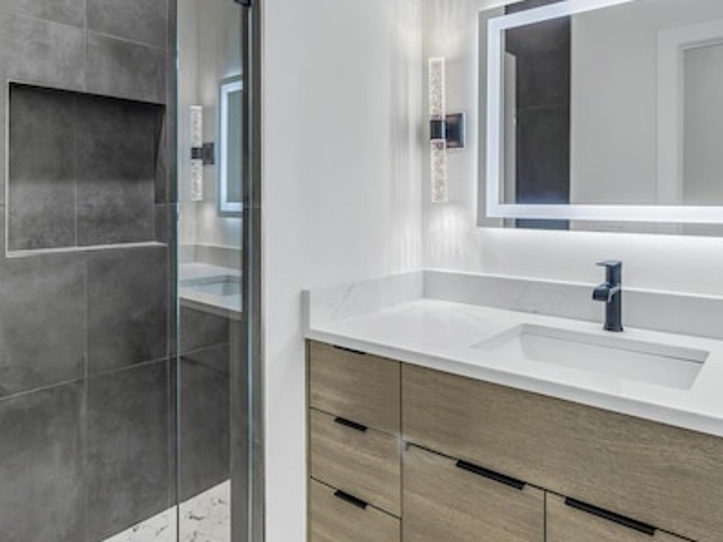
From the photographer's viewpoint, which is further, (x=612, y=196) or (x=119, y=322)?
(x=119, y=322)

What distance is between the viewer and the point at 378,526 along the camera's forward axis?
4.66 ft

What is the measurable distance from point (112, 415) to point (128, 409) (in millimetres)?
64

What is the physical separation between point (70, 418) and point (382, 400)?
4.29 feet

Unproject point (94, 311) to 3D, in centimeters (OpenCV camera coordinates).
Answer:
(-101, 15, 208)

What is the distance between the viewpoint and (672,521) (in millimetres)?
938

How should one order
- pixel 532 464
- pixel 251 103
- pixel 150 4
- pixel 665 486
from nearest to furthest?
pixel 665 486
pixel 532 464
pixel 251 103
pixel 150 4

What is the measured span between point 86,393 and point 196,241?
1.11 m

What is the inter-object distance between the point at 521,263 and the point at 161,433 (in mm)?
1624

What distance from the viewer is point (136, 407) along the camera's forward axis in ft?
7.27

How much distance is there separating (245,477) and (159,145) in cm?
146

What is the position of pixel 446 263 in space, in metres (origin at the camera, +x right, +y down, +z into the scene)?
(0.32, -0.03, 2.00)

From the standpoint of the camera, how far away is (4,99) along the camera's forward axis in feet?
5.91

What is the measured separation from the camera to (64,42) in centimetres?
191

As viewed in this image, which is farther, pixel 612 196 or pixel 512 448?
pixel 612 196

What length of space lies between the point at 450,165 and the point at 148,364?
1.46 meters

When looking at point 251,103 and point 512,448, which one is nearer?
point 512,448

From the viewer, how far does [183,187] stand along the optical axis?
130cm

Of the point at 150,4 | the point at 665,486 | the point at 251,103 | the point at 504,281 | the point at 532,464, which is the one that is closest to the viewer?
the point at 665,486

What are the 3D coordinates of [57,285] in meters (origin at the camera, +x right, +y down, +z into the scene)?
(-1.09, 0.05, 1.98)

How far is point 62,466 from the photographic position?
2.01 meters

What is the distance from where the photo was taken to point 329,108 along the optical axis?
1654mm

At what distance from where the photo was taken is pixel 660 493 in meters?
0.95
